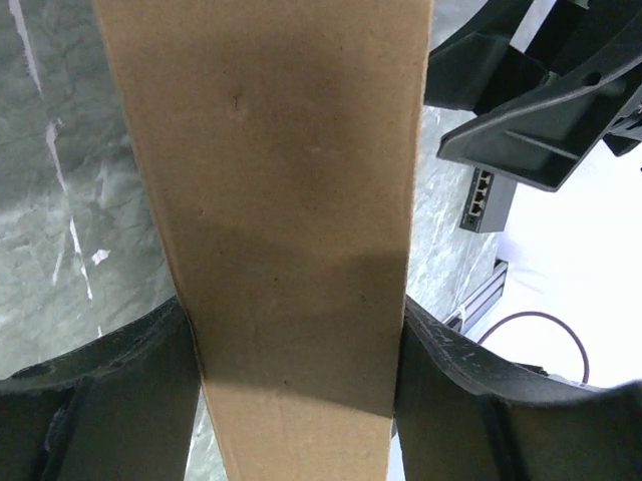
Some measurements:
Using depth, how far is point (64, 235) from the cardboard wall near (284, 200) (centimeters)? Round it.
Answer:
~14 centimeters
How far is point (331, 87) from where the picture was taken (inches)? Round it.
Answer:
~3 inches
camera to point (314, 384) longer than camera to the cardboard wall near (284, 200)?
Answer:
yes
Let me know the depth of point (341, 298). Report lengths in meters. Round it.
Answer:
~0.11 meters
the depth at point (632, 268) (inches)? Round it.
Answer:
~25 inches
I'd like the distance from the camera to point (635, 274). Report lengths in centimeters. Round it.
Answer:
~63 centimeters
